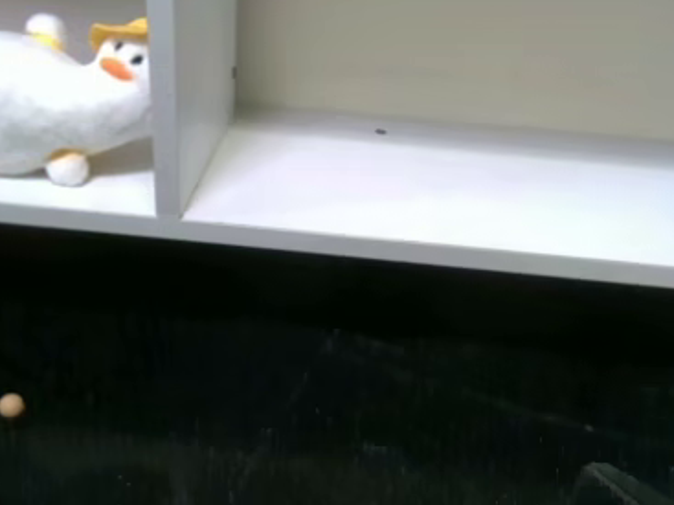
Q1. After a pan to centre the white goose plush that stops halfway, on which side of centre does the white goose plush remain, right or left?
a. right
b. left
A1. b

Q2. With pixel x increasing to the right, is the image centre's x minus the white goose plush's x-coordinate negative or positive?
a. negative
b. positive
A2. b

